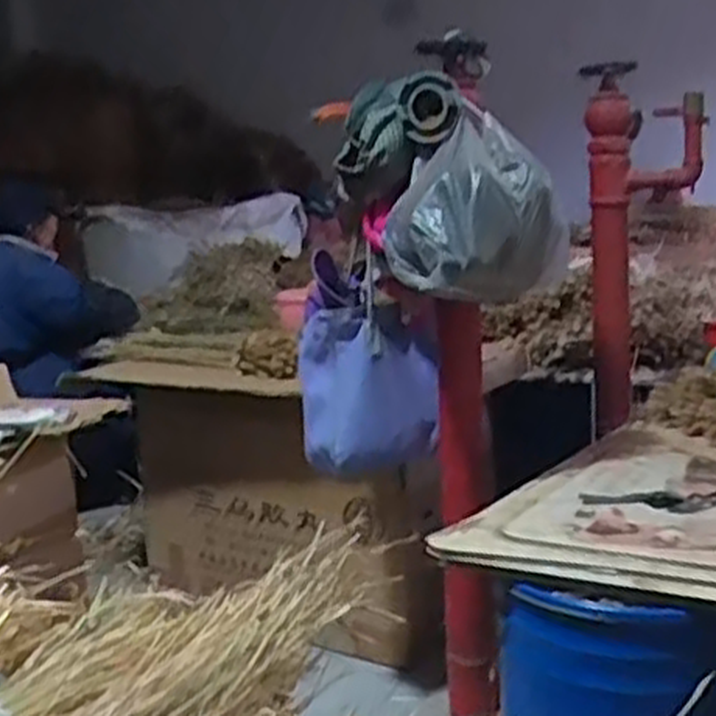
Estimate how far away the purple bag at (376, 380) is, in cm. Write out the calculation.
Endpoints: (362, 305), (362, 475)
Real size ~ 28.8 cm
Size in pixels = 475 - 305 = 170 px
Focal length ~ 970 px
Distance from the camera = focal length * real size / size in pixels = 970 * 28.8 / 170 = 164.3 cm
